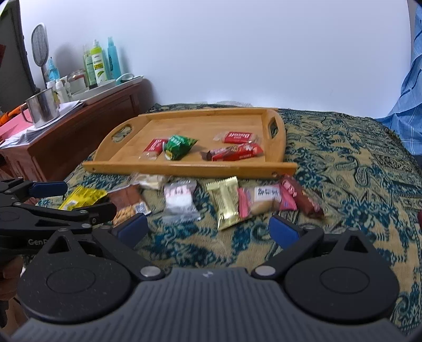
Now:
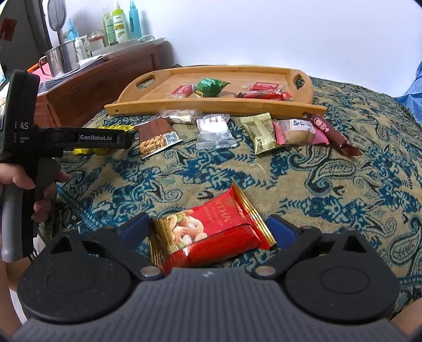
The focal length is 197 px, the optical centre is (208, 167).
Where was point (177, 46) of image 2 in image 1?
[156, 83]
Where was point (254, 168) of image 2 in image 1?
[216, 244]
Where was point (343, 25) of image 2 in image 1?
[322, 50]
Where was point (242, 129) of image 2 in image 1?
[208, 197]
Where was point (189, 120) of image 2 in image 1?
[157, 187]
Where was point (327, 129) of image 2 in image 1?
[295, 194]
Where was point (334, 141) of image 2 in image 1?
[302, 206]
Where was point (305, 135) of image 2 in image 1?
[270, 204]
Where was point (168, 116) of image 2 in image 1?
[138, 182]
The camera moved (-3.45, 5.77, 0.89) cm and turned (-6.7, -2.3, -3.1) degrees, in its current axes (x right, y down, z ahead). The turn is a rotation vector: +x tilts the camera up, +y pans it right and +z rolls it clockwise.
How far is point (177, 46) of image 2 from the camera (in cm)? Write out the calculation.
Same point in image 1: (156, 83)
Lens distortion: too large to triangulate
Depth: about 65.8 cm
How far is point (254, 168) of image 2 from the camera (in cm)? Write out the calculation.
Same point in image 1: (216, 244)
Lens distortion: too large to triangulate
Depth: about 19.8 cm
